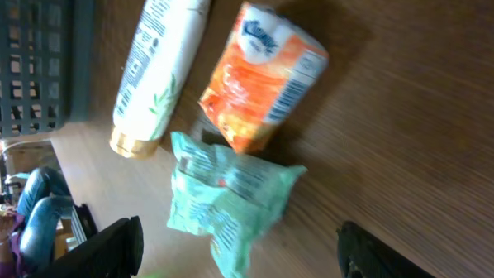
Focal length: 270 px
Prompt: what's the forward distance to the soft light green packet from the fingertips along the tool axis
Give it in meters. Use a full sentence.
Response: To be level with the soft light green packet, the gripper must still advance 0.057 meters.

